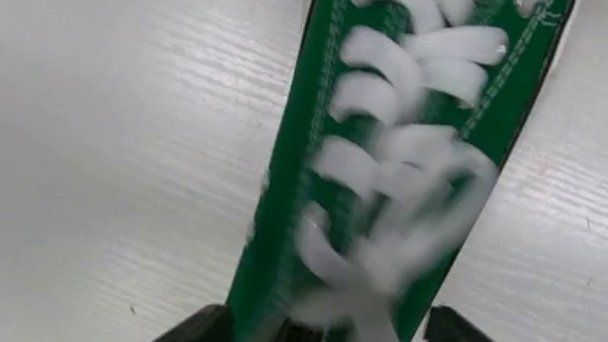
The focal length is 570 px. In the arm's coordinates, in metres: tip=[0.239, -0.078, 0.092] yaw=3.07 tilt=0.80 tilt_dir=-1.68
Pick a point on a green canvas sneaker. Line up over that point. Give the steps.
Green canvas sneaker: at (444, 5)
Going straight down, the gripper lands at: (328, 311)
Gap right in the picture ~ 0.033 m
Gap up in the picture ~ 0.085 m
Picture right, in the arm's axes = (cos(yaw), sin(yaw)) = (cos(3.07), sin(3.07)) = (-0.997, 0.072)
Picture up, in the arm's axes = (-sin(yaw), cos(yaw)) = (-0.072, -0.997)
Move = gap right * picture right + gap up * picture up = 0.033 * (-0.997, 0.072) + 0.085 * (-0.072, -0.997) = (-0.039, -0.082) m
Goal = tip + move = (0.239, -0.078) + (-0.039, -0.082) = (0.200, -0.160) m
Length of the move = sqrt((-0.039)**2 + (-0.082)**2) = 0.091 m
Already lined up (within 0.02 m)? 0.091 >= 0.02, so no
